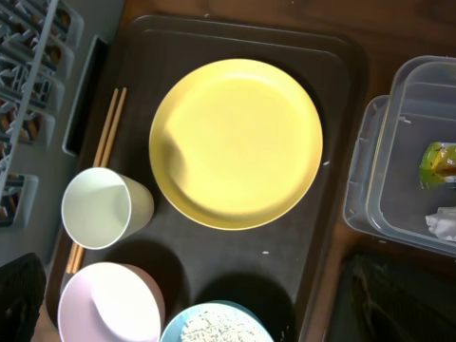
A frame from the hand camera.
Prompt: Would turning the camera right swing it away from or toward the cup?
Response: away from

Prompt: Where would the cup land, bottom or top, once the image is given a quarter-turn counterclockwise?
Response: bottom

